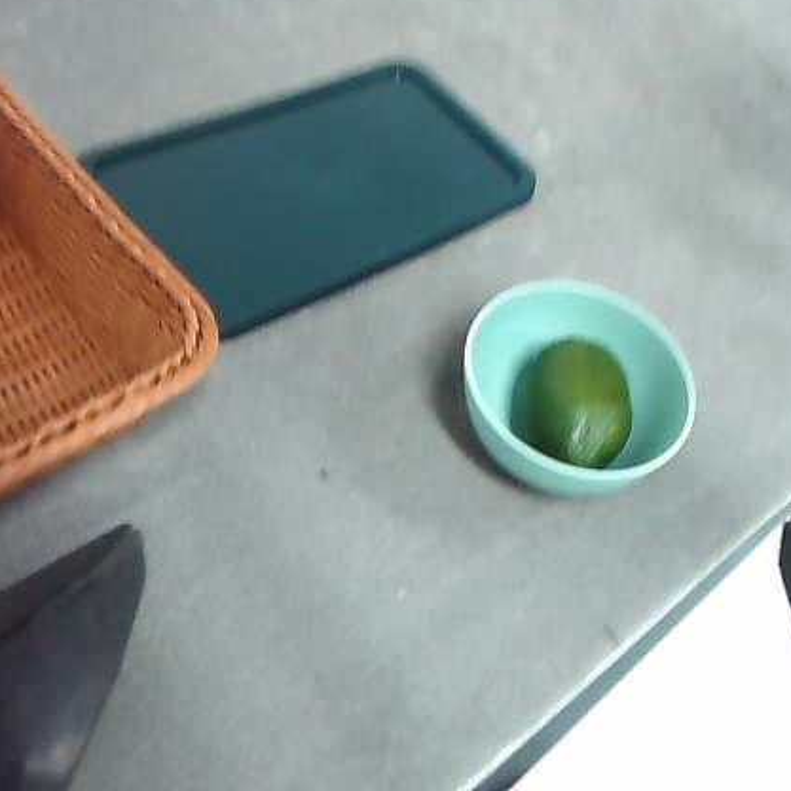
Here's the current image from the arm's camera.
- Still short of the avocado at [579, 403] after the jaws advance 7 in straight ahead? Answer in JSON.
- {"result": true}
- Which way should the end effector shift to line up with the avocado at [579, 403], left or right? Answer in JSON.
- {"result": "right"}
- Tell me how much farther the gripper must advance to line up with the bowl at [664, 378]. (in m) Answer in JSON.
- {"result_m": 0.32}
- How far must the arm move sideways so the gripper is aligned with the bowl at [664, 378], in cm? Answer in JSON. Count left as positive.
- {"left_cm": -11}
